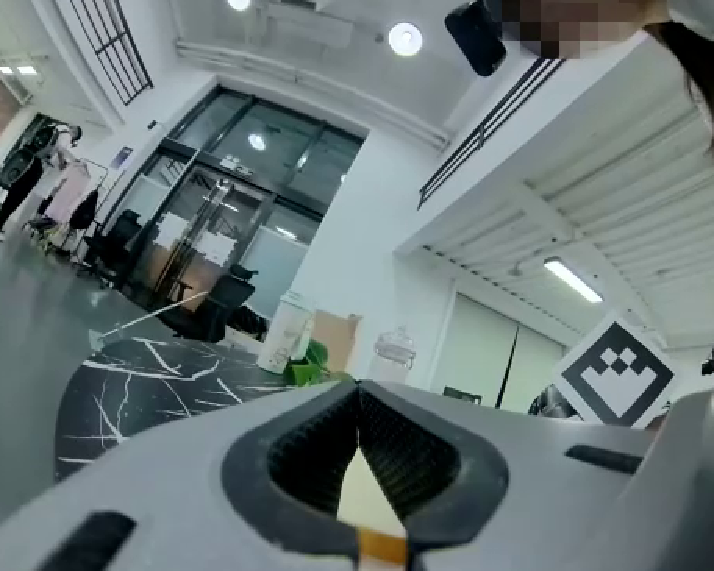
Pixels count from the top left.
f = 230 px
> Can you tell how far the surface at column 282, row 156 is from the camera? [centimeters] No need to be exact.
362cm or so.
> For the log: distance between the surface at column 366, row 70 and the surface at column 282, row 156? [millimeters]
I'd say 2076mm.
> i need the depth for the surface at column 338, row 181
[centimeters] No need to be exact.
The depth is 376cm.
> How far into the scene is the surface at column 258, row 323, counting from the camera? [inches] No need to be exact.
Roughly 116in from the viewpoint.
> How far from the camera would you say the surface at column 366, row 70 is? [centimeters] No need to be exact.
Estimated at 303cm.
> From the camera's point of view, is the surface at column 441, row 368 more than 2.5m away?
yes
